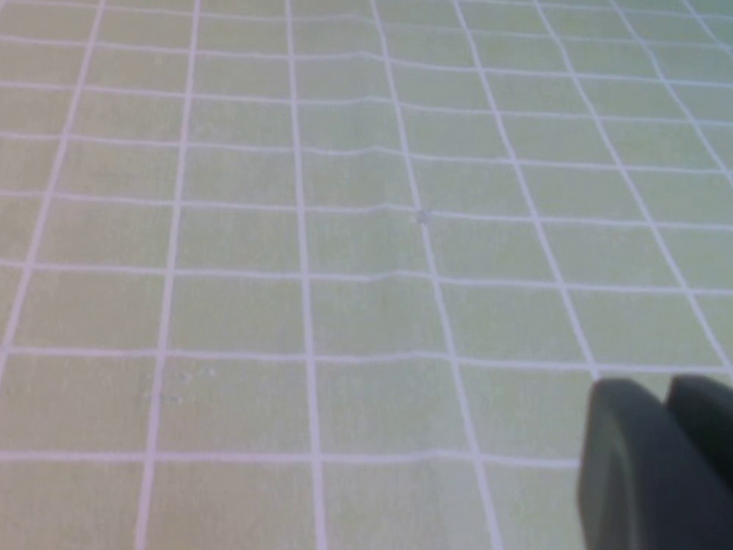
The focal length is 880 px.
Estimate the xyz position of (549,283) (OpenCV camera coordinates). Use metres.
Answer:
(0.080, 0.004, 0.394)

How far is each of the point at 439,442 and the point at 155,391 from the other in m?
0.10

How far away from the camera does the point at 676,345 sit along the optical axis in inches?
14.61

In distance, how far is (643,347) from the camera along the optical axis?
36.8cm

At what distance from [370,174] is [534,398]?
15.5 cm

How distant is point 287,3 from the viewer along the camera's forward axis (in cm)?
56.5

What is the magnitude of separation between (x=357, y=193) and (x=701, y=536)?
1.185 ft

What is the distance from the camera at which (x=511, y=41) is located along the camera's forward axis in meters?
0.57

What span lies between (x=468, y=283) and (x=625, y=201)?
0.384 feet

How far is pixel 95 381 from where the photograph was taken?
12.38 inches

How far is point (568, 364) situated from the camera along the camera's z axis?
1.161ft

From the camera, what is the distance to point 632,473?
0.291 ft

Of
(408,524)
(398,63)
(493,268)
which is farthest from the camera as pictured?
(398,63)

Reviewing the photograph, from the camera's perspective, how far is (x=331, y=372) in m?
0.33

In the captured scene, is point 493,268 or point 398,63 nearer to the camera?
point 493,268

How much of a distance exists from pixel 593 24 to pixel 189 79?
28.4 centimetres

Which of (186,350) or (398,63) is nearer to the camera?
(186,350)

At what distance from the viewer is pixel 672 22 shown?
627 mm

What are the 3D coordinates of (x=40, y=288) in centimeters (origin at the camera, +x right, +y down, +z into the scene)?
(-12.9, 0.6, 34.8)

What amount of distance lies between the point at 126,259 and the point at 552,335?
179 mm

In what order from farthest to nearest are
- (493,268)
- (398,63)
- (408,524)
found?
(398,63)
(493,268)
(408,524)

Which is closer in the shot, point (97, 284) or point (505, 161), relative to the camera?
point (97, 284)

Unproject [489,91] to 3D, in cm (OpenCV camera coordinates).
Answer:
(7.1, -10.7, 52.3)
